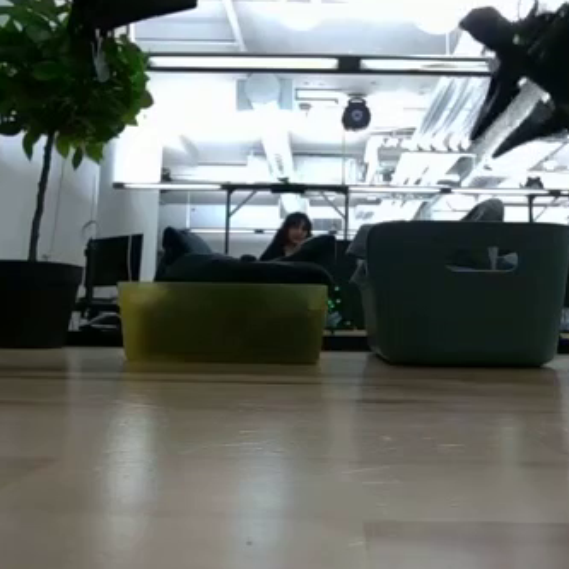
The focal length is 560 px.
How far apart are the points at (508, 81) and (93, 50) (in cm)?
36.0
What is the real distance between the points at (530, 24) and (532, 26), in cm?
0.3
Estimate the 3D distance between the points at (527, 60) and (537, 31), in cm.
3.7
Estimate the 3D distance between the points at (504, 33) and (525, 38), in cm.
9.0
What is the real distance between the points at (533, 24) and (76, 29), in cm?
41.3
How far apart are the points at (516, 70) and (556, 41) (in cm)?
3.9
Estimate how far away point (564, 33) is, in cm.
48.8
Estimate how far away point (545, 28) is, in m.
0.52
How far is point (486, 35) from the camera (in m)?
0.48
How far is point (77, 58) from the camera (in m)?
0.47
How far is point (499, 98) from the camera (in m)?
0.52
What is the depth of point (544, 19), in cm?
53.9
